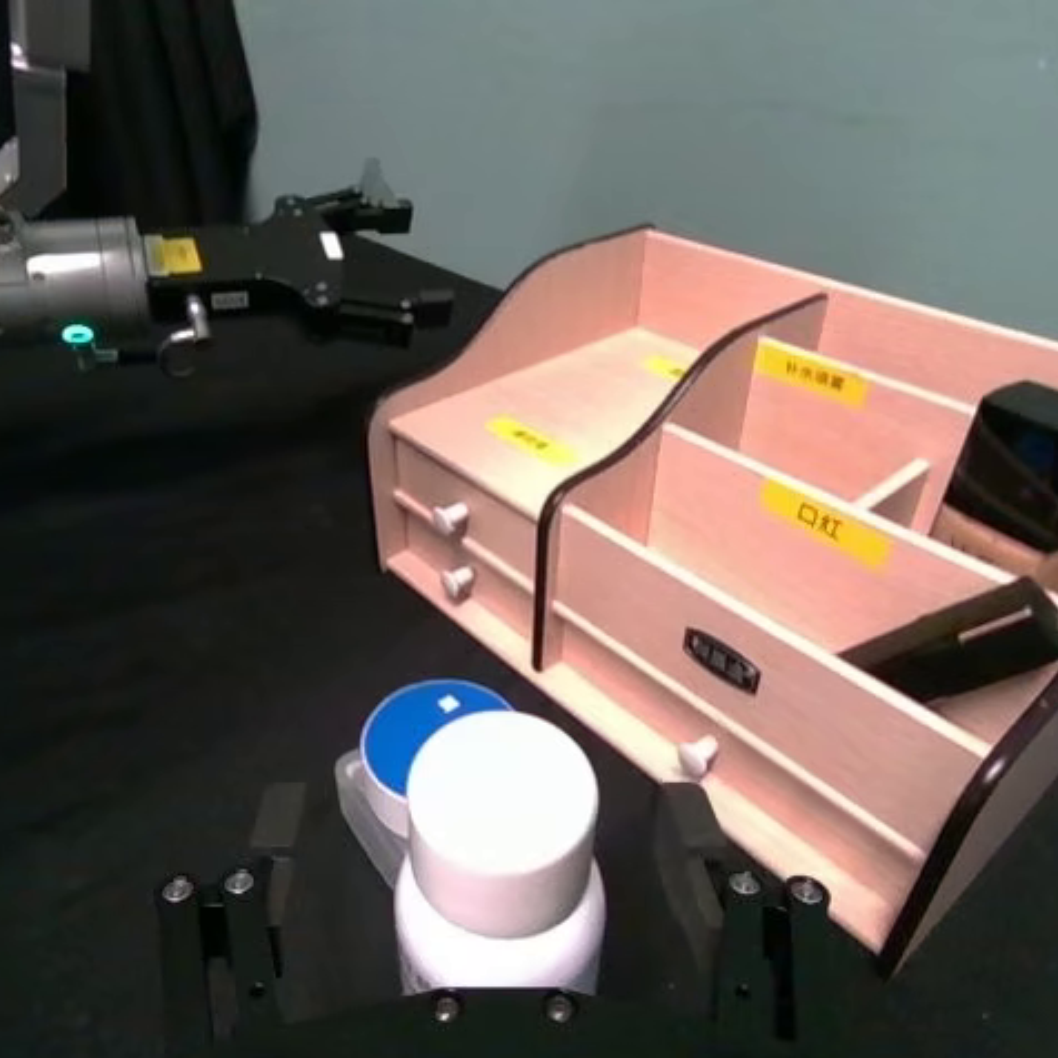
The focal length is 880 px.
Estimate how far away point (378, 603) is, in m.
0.43
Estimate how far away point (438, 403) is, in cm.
41.6
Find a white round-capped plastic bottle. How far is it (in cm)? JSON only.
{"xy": [501, 901], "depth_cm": 15.6}
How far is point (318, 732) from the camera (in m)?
0.36
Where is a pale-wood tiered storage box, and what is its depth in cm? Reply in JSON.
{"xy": [683, 434], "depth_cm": 34.5}
